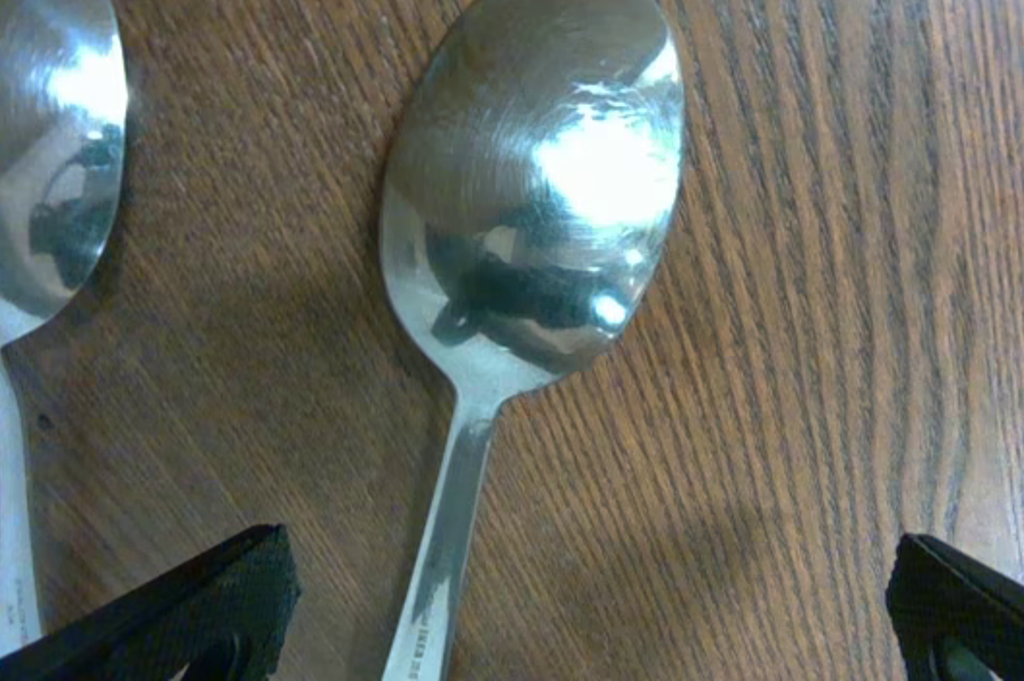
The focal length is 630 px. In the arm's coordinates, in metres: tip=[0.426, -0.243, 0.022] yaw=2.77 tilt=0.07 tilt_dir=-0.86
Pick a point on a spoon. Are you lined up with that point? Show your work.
Spoon: at (47, 59)
Where the gripper would land: (596, 453)
Error right in the picture ≈ -0.085 m
Error up in the picture ≈ 0.071 m
Picture right, in the arm's axes = (cos(yaw), sin(yaw)) = (cos(2.77), sin(2.77)) = (-0.932, 0.363)
Picture up, in the arm's axes = (-sin(yaw), cos(yaw)) = (-0.363, -0.932)
Move = error right × picture right + error up × picture up = -0.085 × (-0.932, 0.363) + 0.071 × (-0.363, -0.932) = (0.053, -0.097) m
Target = tip + move = (0.426, -0.243) + (0.053, -0.097) = (0.479, -0.340) m
Distance to move = √(0.053² + (-0.097)²) = 0.111 m
Lined up (within 0.02 m)? 0.111 ≥ 0.02, so no
